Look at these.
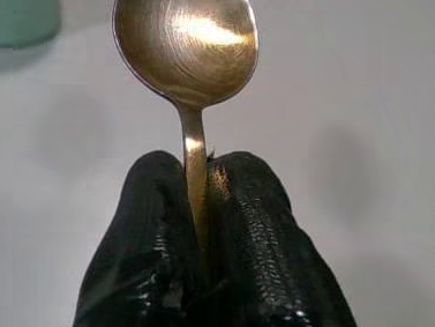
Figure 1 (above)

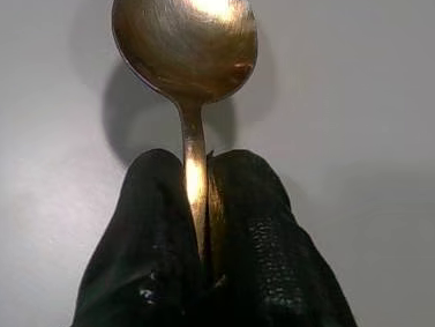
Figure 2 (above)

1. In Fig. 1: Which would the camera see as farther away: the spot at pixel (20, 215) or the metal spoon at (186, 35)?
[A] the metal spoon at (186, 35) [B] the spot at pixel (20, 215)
B
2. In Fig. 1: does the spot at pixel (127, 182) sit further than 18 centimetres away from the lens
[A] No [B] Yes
A
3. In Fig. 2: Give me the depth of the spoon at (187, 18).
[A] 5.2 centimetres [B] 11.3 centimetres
B
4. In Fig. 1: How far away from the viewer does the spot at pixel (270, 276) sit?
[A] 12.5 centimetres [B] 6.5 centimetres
B
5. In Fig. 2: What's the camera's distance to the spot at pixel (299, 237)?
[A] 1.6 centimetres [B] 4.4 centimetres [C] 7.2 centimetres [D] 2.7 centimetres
C
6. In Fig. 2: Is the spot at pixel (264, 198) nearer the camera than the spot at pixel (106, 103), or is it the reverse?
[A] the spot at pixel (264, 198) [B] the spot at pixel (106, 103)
A
